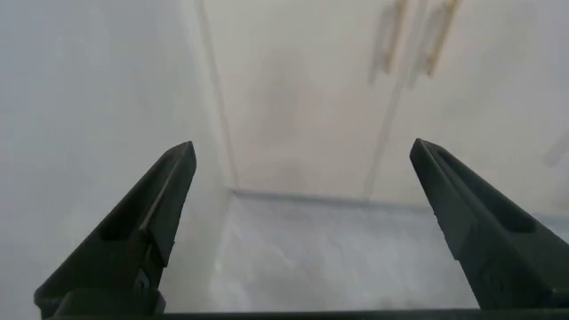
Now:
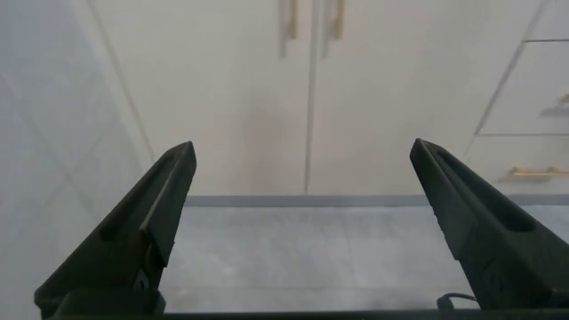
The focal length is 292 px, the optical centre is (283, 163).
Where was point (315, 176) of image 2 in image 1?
[378, 183]
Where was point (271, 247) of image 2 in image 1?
[329, 242]
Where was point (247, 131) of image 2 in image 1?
[323, 142]
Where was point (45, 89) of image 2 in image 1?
[168, 115]
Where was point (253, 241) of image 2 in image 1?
[313, 235]
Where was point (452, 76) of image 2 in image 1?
[537, 106]
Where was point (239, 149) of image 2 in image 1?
[312, 157]
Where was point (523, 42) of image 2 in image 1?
out of view
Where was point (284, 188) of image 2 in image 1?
[346, 190]
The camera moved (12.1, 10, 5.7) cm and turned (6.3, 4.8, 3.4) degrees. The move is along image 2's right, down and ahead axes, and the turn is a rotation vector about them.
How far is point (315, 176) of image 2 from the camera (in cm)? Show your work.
In image 1: (378, 183)
Lens distortion: small
Without the rotation = (378, 183) rotated by (-6.3, -4.8, -3.4) degrees = (355, 210)
Shift in x = 355 − 315 = 40 px
Pixels from centre = 355 − 283 = 72 px
Depth = (focal length × move right − pixels from centre × move ahead) ÷ shift = (292 × 12.1 − 72 × 5.7) ÷ 40 = (3533.2 − 410.4) ÷ 40 = 3122.8 ÷ 40 = 78.1 cm
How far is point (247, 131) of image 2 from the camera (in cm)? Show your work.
In image 1: (323, 142)
Lens distortion: small
Without the rotation = (323, 142) rotated by (-6.3, -4.8, -3.4) degrees = (298, 173)
Shift in x = 298 − 247 = 51 px
Pixels from centre = 298 − 283 = 15 px
Depth = (focal length × move right − pixels from centre × move ahead) ÷ shift = (292 × 12.1 − 15 × 5.7) ÷ 51 = (3533.2 − 85.5) ÷ 51 = 3447.7 ÷ 51 = 67.6 cm
